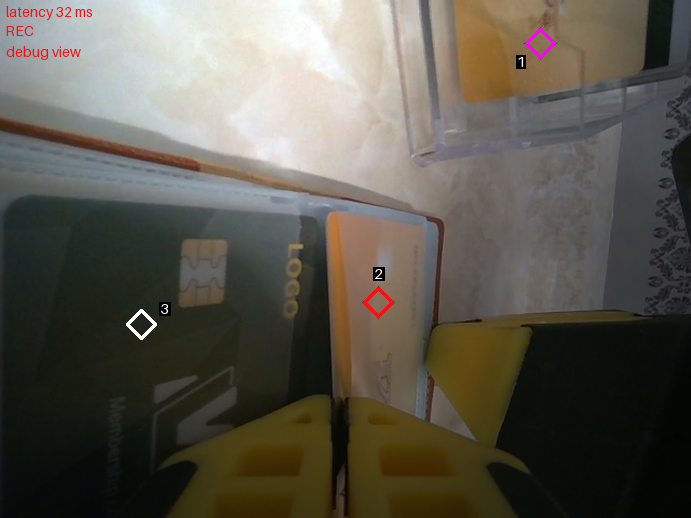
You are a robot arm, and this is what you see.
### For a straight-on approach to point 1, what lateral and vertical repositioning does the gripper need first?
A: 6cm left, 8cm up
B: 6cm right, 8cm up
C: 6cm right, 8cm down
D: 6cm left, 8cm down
B

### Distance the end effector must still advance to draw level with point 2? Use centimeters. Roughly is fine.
3cm.

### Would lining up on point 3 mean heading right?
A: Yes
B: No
B

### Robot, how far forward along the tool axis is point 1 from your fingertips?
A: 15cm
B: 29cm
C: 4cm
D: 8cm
D

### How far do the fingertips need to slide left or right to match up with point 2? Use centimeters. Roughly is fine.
1cm right.

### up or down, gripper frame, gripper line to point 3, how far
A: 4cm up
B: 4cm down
A

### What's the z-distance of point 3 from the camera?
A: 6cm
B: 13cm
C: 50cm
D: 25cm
A

